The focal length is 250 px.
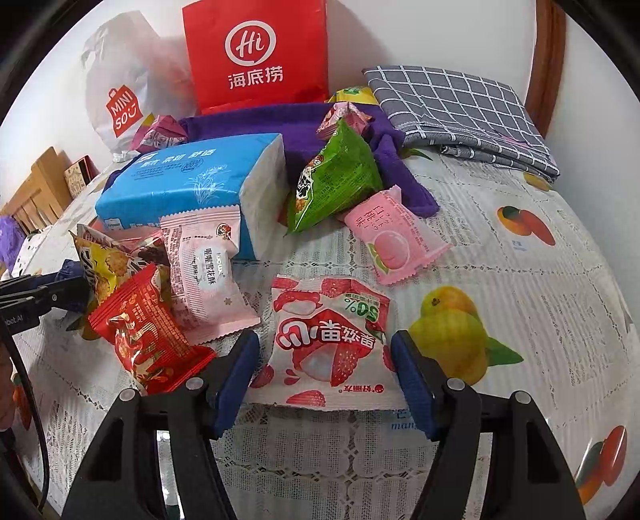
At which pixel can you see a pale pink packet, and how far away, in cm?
(204, 276), 11.9 cm

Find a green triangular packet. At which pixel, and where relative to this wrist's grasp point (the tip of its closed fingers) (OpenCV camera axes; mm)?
(336, 180), offset (6, -97, 25)

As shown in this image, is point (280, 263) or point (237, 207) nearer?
point (237, 207)

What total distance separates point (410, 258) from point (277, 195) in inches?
4.25

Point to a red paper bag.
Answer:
[256,52]

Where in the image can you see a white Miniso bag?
(120,92)

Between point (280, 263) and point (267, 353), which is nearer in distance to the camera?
point (267, 353)

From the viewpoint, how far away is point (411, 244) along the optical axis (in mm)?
146

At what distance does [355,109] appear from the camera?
0.714 feet

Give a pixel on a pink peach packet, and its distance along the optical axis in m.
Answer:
(394,240), 0.147 m

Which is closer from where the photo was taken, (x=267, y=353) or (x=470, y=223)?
(x=267, y=353)

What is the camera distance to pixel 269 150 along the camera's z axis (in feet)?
0.498

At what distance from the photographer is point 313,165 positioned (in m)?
0.154

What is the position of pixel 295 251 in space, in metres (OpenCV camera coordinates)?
(-0.020, -0.014, 0.164)

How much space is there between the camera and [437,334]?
0.122 metres

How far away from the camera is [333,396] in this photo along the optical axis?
8.9 centimetres

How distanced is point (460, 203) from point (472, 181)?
6.2 centimetres

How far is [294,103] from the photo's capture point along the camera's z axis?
0.319 m

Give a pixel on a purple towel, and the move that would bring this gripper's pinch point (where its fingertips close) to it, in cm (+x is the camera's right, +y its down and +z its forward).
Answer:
(288, 124), offset (-5.8, -26.3, 19.8)

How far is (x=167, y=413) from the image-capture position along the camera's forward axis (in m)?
0.054

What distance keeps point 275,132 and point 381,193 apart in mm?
237

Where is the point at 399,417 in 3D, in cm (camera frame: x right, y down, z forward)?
(3.3, 6.6, 9.4)

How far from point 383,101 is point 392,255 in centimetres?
27.1
